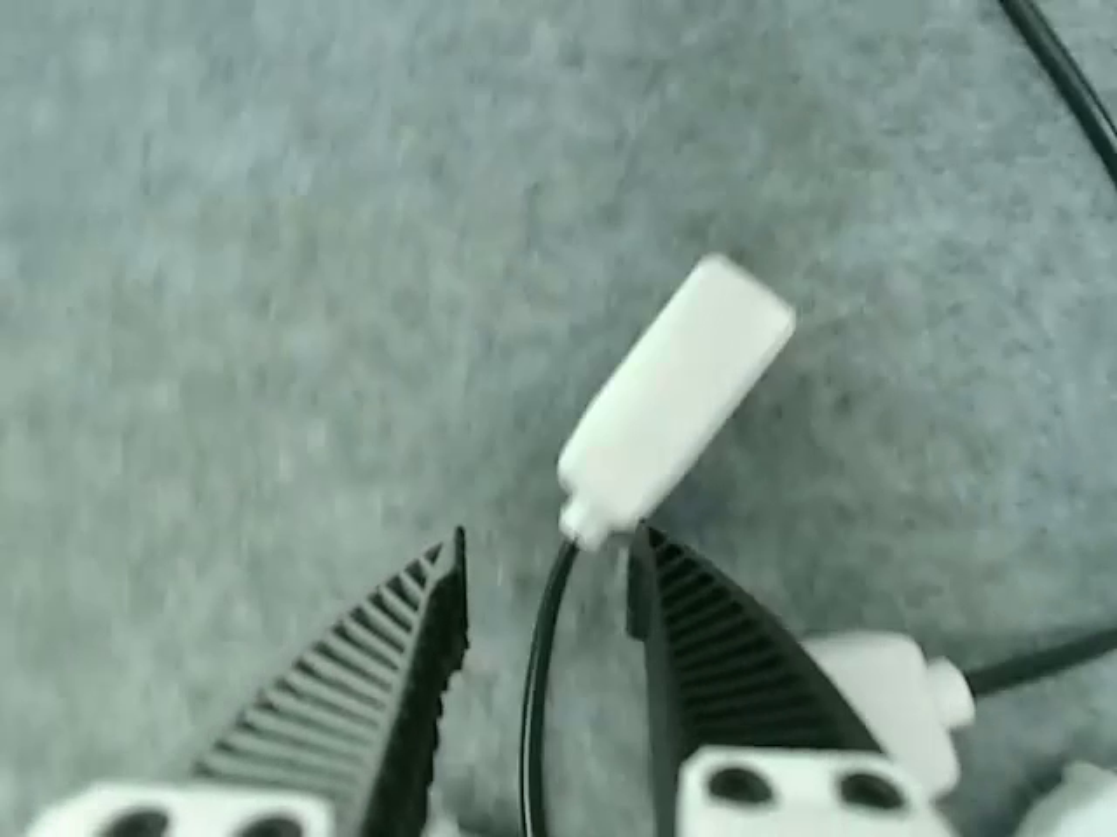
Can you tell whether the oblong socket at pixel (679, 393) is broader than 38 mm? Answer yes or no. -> No
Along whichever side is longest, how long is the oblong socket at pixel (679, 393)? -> 59 mm
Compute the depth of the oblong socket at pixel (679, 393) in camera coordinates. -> 141 mm
